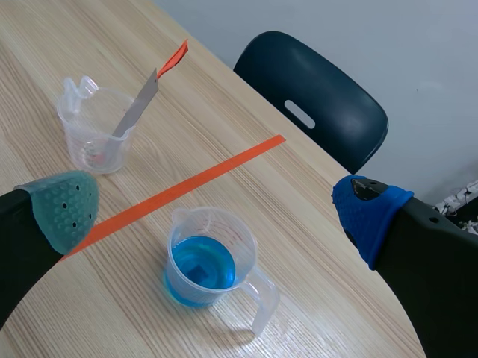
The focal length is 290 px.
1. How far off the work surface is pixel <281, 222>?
It's 0.0cm up.
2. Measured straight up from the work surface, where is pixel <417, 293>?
Its height is 29.4cm.
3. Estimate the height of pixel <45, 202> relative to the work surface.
Its height is 26.9cm.
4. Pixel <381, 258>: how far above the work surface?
It's 28.6cm up.
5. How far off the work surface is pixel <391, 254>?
It's 29.1cm up.
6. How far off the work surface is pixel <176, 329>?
It's 0.0cm up.
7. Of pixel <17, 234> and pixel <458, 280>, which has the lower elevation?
Pixel <17, 234> is lower.
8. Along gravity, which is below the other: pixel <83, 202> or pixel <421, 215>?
Pixel <83, 202> is lower.
